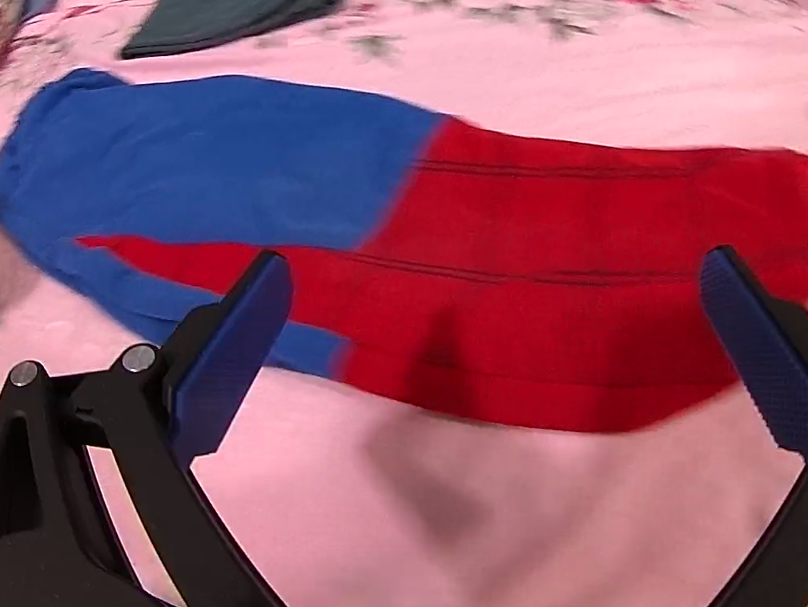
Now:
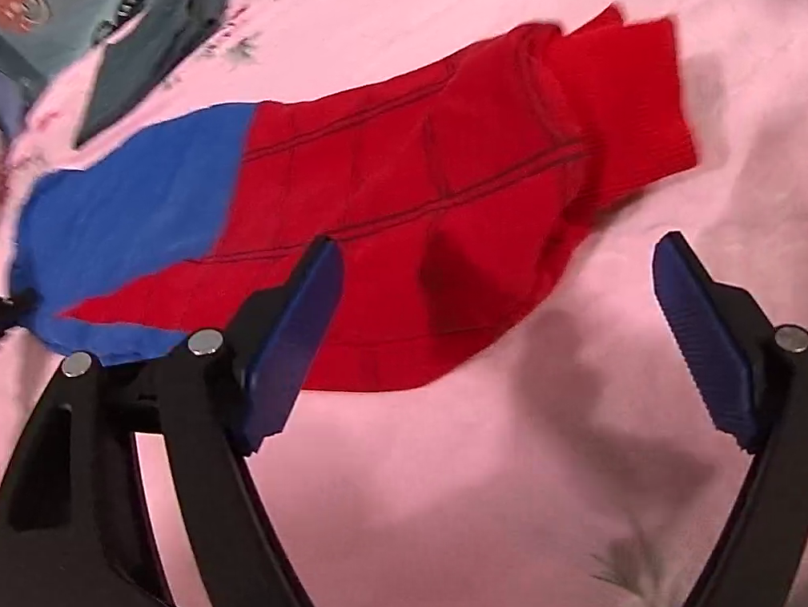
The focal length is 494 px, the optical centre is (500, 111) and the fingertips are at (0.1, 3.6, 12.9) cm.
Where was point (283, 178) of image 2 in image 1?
[483, 203]
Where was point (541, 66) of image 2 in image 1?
out of view
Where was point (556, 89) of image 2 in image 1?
out of view
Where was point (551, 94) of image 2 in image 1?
out of view
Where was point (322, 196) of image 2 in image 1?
[541, 234]
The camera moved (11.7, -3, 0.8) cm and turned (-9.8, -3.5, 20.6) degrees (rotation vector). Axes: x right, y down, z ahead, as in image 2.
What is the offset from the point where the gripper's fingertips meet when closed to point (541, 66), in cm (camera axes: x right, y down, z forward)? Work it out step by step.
Same point in image 1: out of view, so can't triangulate
Depth ≈ 14.4 cm
Right of the camera = (x − centre x) × depth / focal length = (541 − 500) × 14.4 / 494 = 1.2 cm
Down from the camera = (y − centre y) × depth / focal length = (66 − 111) × 14.4 / 494 = -1.3 cm
Offset = (right, down, depth) − fingertips = (1.2, -1.3, 14.4) − (0.1, 3.6, 12.9) = (1.1, -4.9, 1.5) cm
Between the fingers? no
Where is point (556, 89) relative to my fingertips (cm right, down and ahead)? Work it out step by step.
Same point in image 1: out of view, so can't triangulate
Depth ≈ 13.9 cm
Right of the camera = (x − centre x) × depth / focal length = (556 − 500) × 13.9 / 494 = 1.6 cm
Down from the camera = (y − centre y) × depth / focal length = (89 − 111) × 13.9 / 494 = -0.6 cm
Offset = (right, down, depth) − fingertips = (1.6, -0.6, 13.9) − (0.1, 3.6, 12.9) = (1.5, -4.2, 1.0) cm
Between the fingers? no
